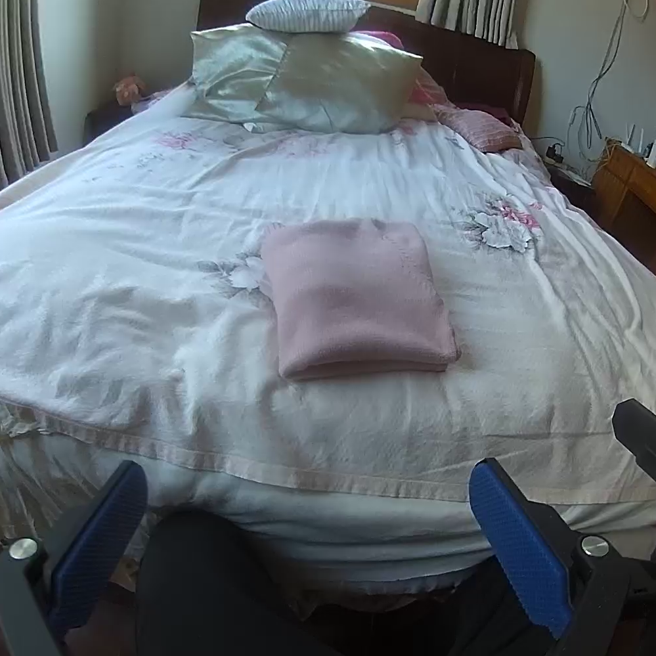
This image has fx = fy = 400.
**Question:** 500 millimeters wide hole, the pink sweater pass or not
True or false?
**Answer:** true

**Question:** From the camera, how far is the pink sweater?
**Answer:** 473 millimeters

